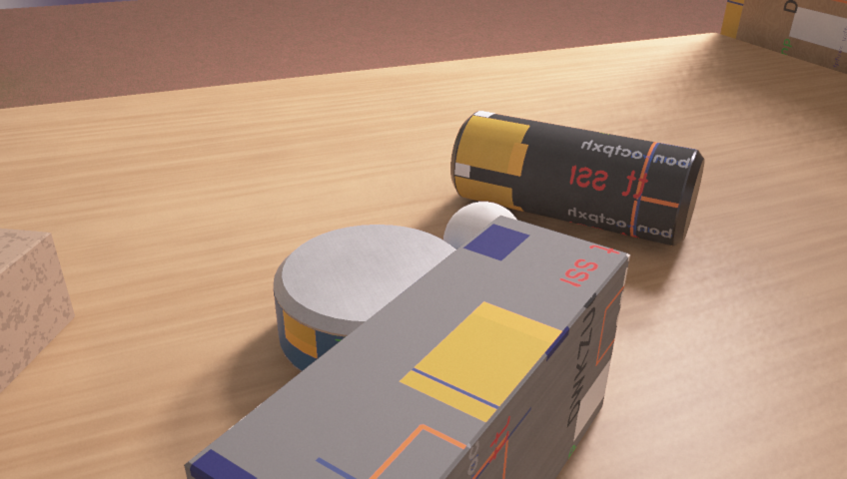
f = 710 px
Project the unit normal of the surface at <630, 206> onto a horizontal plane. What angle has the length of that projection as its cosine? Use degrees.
3 degrees
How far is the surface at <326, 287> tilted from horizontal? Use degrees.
0 degrees
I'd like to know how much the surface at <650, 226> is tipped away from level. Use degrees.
72 degrees
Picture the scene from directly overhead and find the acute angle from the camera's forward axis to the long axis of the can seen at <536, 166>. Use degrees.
63 degrees
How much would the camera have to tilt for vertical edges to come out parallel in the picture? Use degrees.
30 degrees
